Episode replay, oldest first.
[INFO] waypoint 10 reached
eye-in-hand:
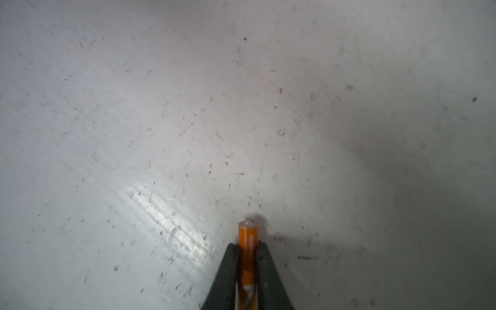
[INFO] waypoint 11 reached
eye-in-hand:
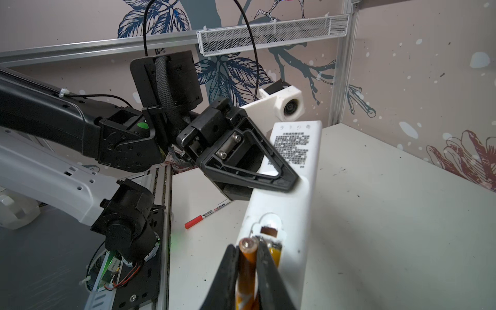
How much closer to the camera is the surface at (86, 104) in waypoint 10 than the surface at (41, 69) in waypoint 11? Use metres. 0.322
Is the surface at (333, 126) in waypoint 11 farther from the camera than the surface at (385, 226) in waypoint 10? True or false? true
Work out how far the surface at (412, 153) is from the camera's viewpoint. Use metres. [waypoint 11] 0.552
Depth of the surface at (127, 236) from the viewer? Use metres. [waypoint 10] 0.101
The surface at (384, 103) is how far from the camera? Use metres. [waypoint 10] 0.104
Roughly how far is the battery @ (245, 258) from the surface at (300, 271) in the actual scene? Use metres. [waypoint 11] 0.040
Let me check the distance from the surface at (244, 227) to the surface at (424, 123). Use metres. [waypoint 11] 0.660
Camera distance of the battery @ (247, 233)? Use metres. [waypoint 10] 0.089
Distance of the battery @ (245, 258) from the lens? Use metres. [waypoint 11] 0.087
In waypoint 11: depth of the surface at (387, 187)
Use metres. 0.434
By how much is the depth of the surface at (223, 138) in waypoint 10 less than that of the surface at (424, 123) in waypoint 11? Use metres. 0.405
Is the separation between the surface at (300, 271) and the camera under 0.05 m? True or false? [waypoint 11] false
